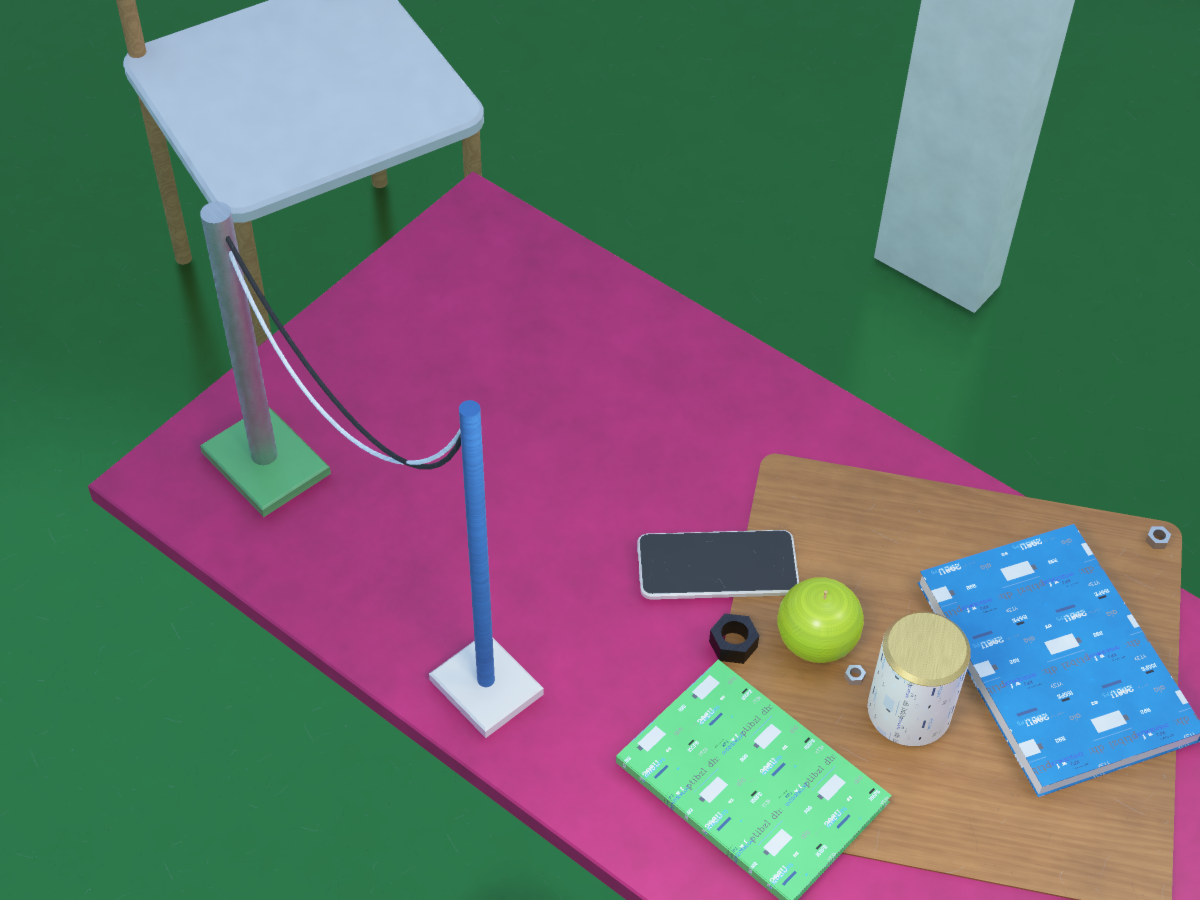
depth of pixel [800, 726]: 1.7 m
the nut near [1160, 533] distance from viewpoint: 1.8 m
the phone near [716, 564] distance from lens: 1.8 m
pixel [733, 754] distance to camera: 1.6 m
